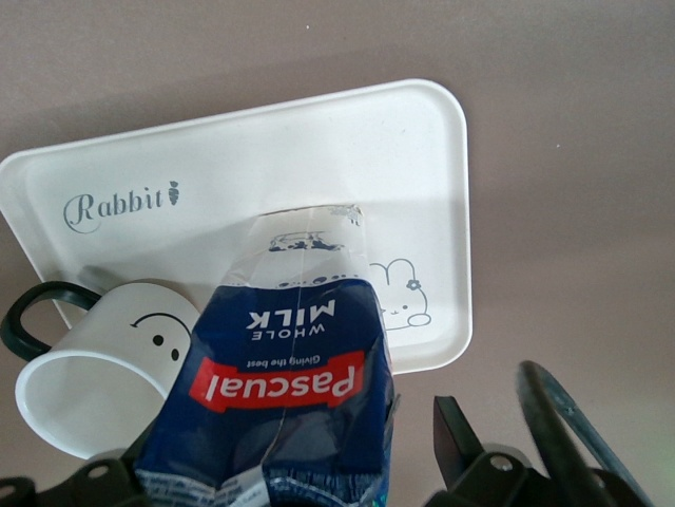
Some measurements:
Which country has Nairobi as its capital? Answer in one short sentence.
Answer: Nairobi is the capital of Kenya.
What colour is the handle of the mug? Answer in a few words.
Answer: Black or very dark
Between the small dark-blue carton at x=275, y=395 and the spot at x=189, y=287, what's closest to the camera? Return JSON.
Answer: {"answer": "small dark-blue carton at x=275, y=395"}
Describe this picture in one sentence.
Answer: A dark blue packet of Pascual whole milk and a white mug with a simple face lie on or beside a white tray printed with the word Rabbit, with parts of a black gripper at the bottom edge.
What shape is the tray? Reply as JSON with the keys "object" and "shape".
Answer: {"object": "tray", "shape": "rectangle with rounded corners"}
